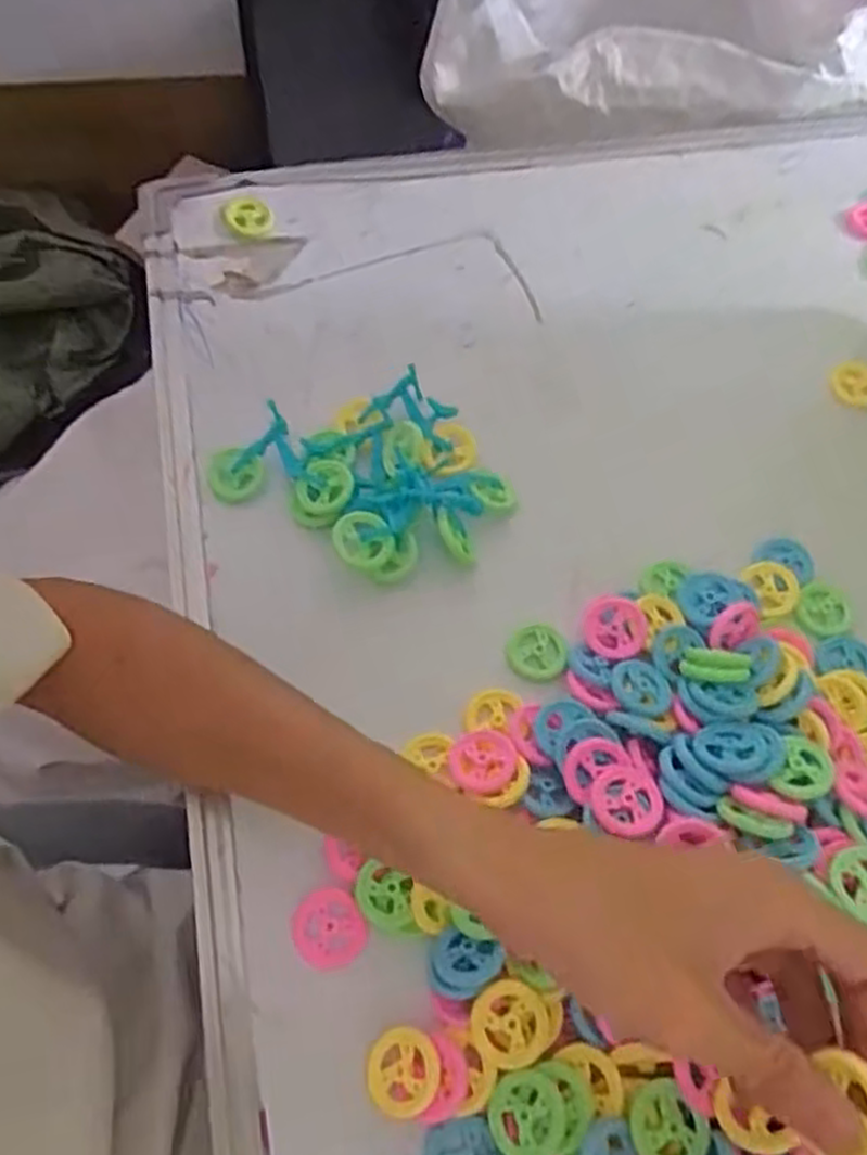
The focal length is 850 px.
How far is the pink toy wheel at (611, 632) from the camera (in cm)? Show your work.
Opposite edges: (581, 628), (648, 628)
True span: about 3.2 cm
Span in pixels = 648 - 581 = 67 px
Distance from the camera = focal length * true span / span in pixels = 850 * 3.2 / 67 = 40.6 cm
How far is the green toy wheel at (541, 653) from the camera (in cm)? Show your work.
Opposite edges: (505, 653), (569, 653)
True span: about 3.1 cm
Span in pixels = 569 - 505 = 64 px
Distance from the camera = focal length * true span / span in pixels = 850 * 3.1 / 64 = 41.2 cm
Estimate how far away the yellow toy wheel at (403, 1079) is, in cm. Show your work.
Opposite edges: (403, 1025), (403, 1120)
True span: about 3.6 cm
Span in pixels = 1120 - 1025 = 95 px
Distance from the camera = focal length * true span / span in pixels = 850 * 3.6 / 95 = 32.2 cm
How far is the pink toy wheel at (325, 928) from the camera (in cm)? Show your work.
Opposite edges: (329, 885), (329, 970)
True span: about 3.5 cm
Span in pixels = 970 - 885 = 85 px
Distance from the camera = focal length * true span / span in pixels = 850 * 3.5 / 85 = 35.0 cm
